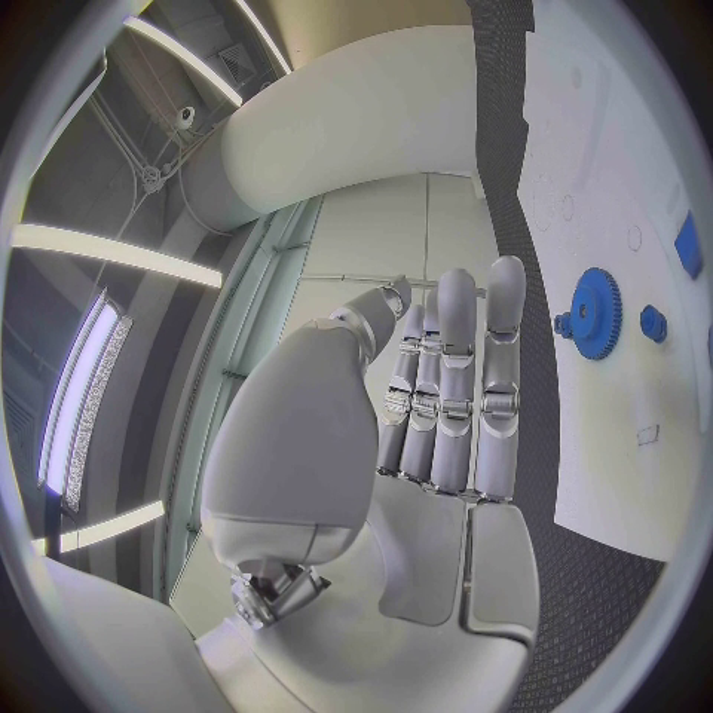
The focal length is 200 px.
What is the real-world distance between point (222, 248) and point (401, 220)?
62.33 inches

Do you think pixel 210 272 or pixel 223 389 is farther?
pixel 223 389

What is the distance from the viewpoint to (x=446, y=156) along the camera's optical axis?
84.8cm

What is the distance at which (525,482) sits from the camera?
0.213 m

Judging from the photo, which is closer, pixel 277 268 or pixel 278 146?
pixel 278 146

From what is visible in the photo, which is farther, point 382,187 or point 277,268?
point 277,268

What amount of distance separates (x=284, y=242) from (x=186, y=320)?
1.224 m

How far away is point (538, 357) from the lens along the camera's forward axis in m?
0.210

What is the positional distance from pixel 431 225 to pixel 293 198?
3.185 ft

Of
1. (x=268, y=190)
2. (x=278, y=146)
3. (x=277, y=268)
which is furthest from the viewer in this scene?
(x=277, y=268)

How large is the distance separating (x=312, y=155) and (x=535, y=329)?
1301 mm

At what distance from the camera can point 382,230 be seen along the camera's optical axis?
1.153 metres

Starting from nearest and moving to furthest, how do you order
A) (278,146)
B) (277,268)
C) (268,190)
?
(278,146)
(268,190)
(277,268)

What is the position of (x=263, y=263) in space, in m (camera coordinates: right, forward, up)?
(-0.996, 1.861, 0.779)

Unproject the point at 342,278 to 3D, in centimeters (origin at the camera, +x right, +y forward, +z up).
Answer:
(-10.5, 115.3, 37.6)

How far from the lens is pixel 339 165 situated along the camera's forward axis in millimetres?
1007

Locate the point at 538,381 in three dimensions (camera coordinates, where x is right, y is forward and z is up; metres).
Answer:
(0.240, 0.208, -0.025)

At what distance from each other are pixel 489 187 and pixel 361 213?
3.456 feet

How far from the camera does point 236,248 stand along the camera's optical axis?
4.928 ft

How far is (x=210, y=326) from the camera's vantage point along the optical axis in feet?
4.198

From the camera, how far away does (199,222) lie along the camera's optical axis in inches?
52.32

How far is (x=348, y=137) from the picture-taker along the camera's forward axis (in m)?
0.847

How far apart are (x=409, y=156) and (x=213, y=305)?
1.571 meters
